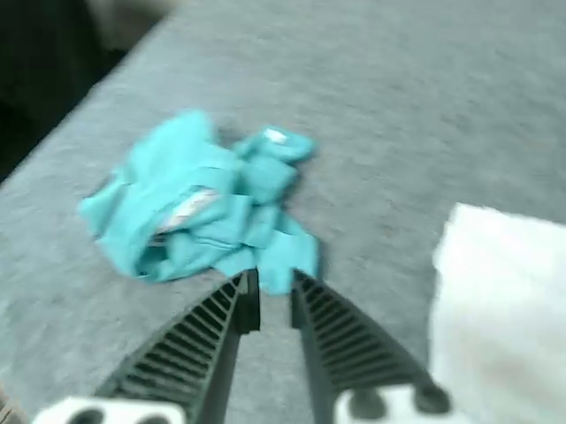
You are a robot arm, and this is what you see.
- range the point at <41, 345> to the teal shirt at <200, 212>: 17.3 cm
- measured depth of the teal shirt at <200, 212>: 30.0 cm
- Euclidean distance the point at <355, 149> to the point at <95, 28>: 44.9 cm
